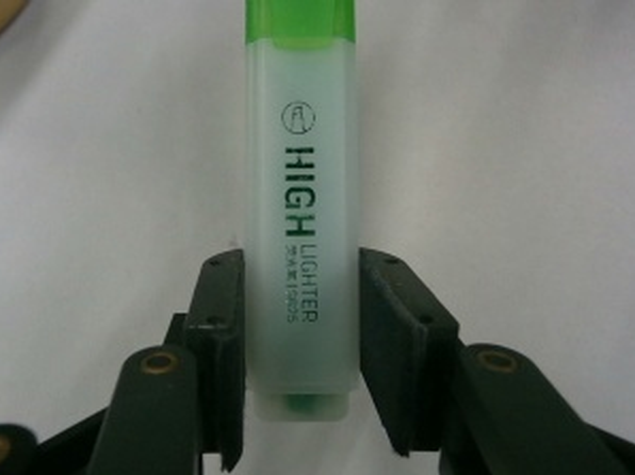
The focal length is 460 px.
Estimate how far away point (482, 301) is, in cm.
13.2
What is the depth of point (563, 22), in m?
0.159
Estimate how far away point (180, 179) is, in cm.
14.8
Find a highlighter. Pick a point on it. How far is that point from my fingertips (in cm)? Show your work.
Where the fingertips would meet: at (304, 282), depth ≈ 11.2 cm
Highlighter: at (301, 252), depth ≈ 7.9 cm
Ahead = object depth - fingertip depth = 7.9 - 11.2 = -3.3 cm
Right of the fingertips ≈ -0.4 cm
Down from the fingertips ≈ -0.7 cm
Straight-line distance = √(ahead² + right² + down²) = √((-3.3)² + (-0.4)² + (-0.7)²) = 3.4 cm
